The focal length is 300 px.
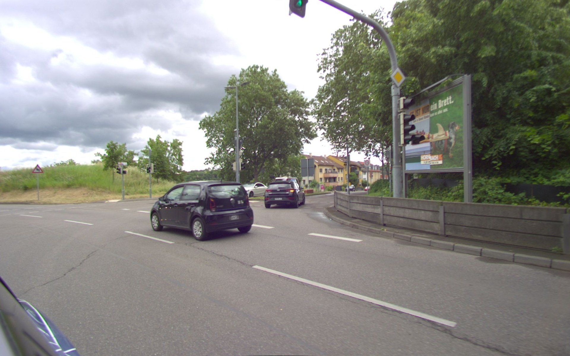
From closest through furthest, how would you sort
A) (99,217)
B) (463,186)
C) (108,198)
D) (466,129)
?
(466,129) < (463,186) < (99,217) < (108,198)

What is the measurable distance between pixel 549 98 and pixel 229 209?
11.0 meters

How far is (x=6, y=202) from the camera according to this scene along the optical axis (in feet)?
84.3

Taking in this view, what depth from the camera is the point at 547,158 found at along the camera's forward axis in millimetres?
9495

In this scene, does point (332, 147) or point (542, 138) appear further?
point (332, 147)

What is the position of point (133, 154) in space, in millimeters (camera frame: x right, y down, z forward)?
(-26869, -4031, 54062)

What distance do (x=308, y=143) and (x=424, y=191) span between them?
117 ft

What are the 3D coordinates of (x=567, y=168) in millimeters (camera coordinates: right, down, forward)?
(8174, -235, 8437)

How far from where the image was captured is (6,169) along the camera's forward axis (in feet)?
120

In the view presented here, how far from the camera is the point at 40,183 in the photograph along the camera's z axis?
3069 centimetres

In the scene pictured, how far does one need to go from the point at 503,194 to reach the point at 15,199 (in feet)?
117

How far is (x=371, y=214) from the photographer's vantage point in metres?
9.03

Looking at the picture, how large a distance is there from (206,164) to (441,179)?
33934mm

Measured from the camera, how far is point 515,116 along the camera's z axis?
1014cm

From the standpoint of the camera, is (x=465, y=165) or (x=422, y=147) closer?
(x=465, y=165)

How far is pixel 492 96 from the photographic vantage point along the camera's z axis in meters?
11.3

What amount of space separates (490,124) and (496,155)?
6.95ft

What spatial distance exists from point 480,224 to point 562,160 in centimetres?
594

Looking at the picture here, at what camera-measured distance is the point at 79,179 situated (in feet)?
97.5

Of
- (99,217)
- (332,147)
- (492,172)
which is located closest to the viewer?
(492,172)

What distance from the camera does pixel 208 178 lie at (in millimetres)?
7600

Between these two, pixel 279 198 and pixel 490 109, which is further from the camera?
pixel 279 198

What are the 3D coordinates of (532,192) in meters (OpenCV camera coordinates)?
(7.22, 0.42, 8.49)
